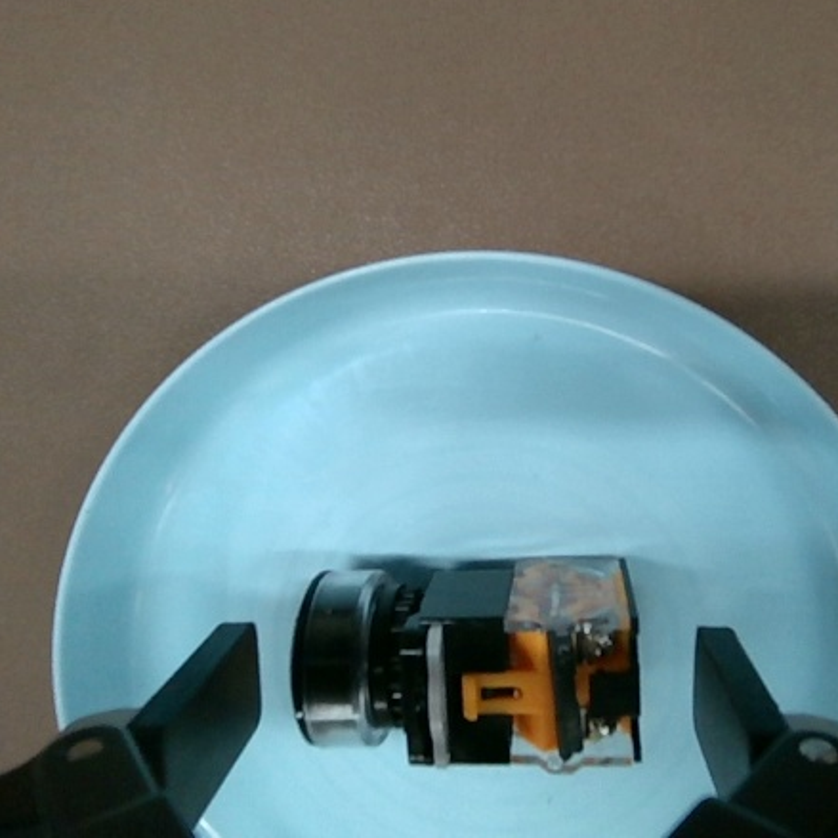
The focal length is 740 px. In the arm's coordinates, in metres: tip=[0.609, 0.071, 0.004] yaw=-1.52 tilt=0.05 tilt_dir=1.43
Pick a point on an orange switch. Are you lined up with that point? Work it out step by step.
Orange switch: at (478, 688)
Where the gripper would land: (477, 667)
Error right in the image ~ 0.003 m
Error up in the image ~ 0.008 m (measured parallel to the ground, though from here the point appears below the landing spot)
Image right, in the arm's axes = (cos(yaw), sin(yaw)) = (cos(-1.52), sin(-1.52)) = (0.051, -0.999)
Image up, in the arm's axes = (-sin(yaw), cos(yaw)) = (0.999, 0.051)
Move = error right * image right + error up * image up = 0.003 * (0.051, -0.999) + 0.008 * (0.999, 0.051) = (0.008, -0.003) m
Goal = tip + move = (0.609, 0.071) + (0.008, -0.003) = (0.617, 0.068) m
Length of the move = sqrt(0.008**2 + (-0.003)**2) = 0.009 m
Lined up (within 0.02 m)? 0.009 < 0.02, so yes
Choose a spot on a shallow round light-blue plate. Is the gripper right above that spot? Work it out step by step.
Shallow round light-blue plate: at (478, 399)
Where the gripper would land: (477, 667)
Error right in the image ~ 0.002 m
Error up in the image ~ 0.059 m
Image right, in the arm's axes = (cos(yaw), sin(yaw)) = (cos(-1.52), sin(-1.52)) = (0.051, -0.999)
Image up, in the arm's axes = (-sin(yaw), cos(yaw)) = (0.999, 0.051)
Move = error right * image right + error up * image up = 0.002 * (0.051, -0.999) + 0.059 * (0.999, 0.051) = (0.059, 0.001) m
Goal = tip + move = (0.609, 0.071) + (0.059, 0.001) = (0.668, 0.072) m
Length of the move = sqrt(0.059**2 + 0.001**2) = 0.059 m
Lined up (within 0.02 m)? 0.059 >= 0.02, so no
